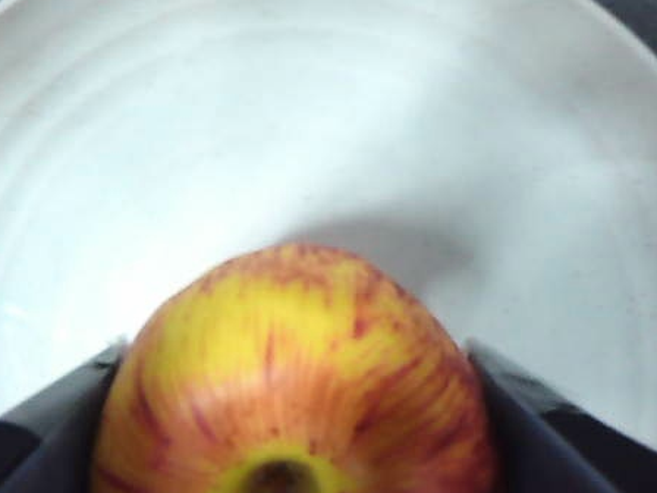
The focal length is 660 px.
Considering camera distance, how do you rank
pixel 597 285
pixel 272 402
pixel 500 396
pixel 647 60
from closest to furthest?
pixel 272 402 → pixel 500 396 → pixel 647 60 → pixel 597 285

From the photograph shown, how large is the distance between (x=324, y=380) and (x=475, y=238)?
0.08m

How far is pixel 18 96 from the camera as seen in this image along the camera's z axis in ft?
0.49

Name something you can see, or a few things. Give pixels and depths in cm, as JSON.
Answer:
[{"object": "apple", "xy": [294, 418], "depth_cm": 9.0}]

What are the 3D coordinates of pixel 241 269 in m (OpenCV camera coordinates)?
(-0.014, 0.004, 0.104)

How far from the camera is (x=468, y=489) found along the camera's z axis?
0.10m

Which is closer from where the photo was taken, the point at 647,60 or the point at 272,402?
the point at 272,402

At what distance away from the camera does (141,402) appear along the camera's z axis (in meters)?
0.10

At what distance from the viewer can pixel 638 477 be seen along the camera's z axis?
87mm

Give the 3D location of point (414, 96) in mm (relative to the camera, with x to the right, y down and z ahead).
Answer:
(21, -36, 160)

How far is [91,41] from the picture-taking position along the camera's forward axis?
14.6 centimetres

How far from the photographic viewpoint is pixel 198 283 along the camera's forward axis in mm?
106

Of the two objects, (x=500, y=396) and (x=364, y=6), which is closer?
(x=500, y=396)

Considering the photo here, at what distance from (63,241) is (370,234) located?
0.250ft

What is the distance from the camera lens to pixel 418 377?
0.315 ft

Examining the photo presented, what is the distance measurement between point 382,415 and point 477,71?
0.302 ft

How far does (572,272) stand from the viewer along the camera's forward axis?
0.519 feet

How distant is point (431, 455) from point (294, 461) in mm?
19
